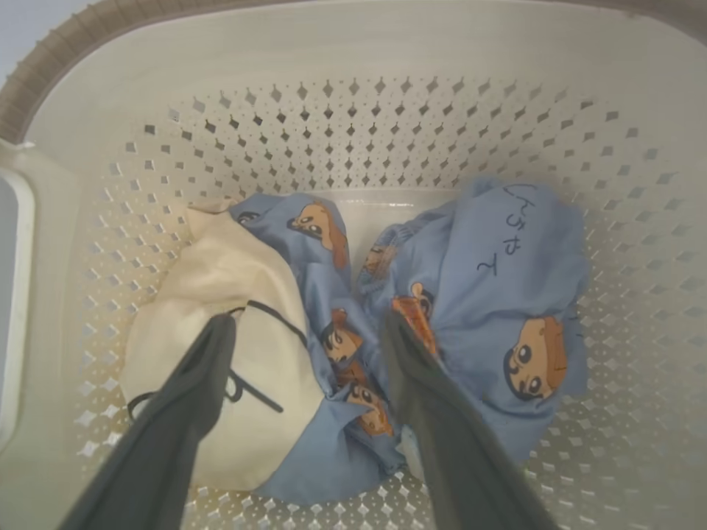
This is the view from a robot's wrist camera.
<question>For this image, determine the depth of pixel <666, 463>.
[1] 0.162 metres
[2] 0.075 metres</question>
<answer>1</answer>
<question>Taking depth into account, what's the distance between pixel <517, 375> and pixel <388, 471>?
[1] 0.082 metres
[2] 0.172 metres
[3] 0.360 metres
[4] 0.757 metres</question>
<answer>1</answer>
<question>how far apart pixel <666, 463> and pixel <519, 146>
[1] 0.077 metres
[2] 0.158 metres</question>
<answer>2</answer>
<question>What is the distance between the camera and pixel <388, 471>?
[1] 0.049 metres
[2] 0.097 metres
[3] 0.191 metres</question>
<answer>3</answer>
